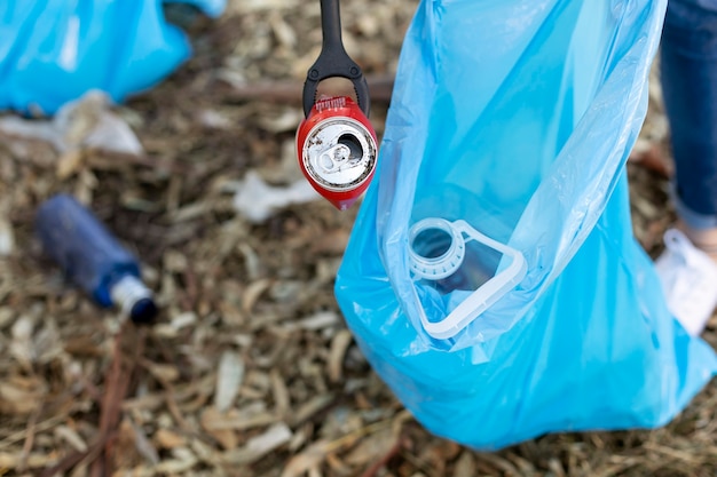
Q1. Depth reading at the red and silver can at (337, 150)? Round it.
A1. Roughly 1.0 metres from the viewpoint.

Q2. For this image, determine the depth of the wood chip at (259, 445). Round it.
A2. Somewhere near 1.3 metres.

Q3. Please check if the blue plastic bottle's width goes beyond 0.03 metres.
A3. Yes.

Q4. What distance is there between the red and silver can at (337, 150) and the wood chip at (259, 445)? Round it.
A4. Best guess: 0.4 metres.

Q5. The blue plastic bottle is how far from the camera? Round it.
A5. Somewhere near 1.4 metres.

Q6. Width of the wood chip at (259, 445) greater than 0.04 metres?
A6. No.

